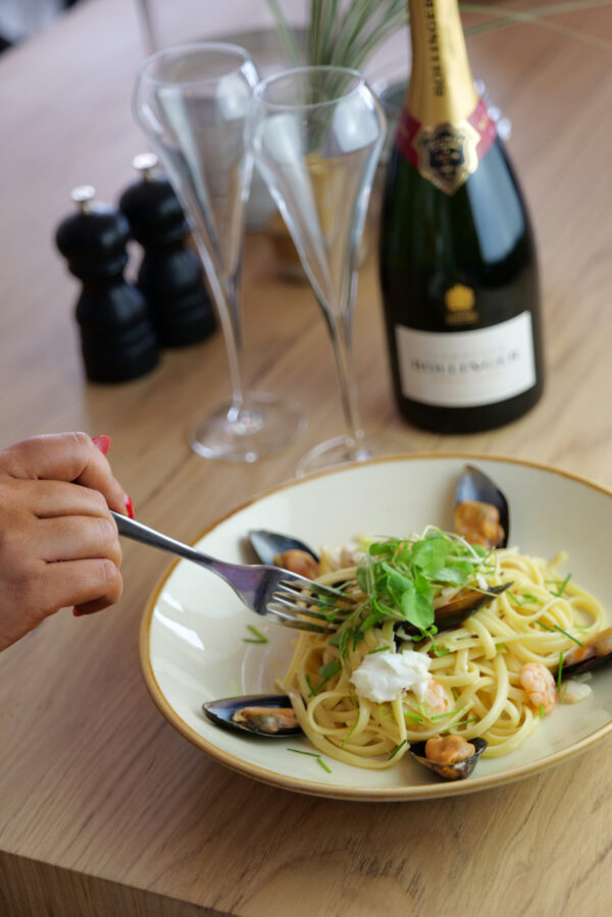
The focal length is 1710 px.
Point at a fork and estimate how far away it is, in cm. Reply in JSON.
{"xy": [254, 582], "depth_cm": 75.3}
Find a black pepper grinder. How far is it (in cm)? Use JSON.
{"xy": [106, 292], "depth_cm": 103.2}
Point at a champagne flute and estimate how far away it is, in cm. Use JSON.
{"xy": [213, 207], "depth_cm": 91.2}
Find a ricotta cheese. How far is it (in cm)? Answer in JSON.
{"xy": [392, 676], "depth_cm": 71.3}
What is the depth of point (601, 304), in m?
1.053
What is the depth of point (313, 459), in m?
0.967
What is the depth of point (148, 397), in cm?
105.8
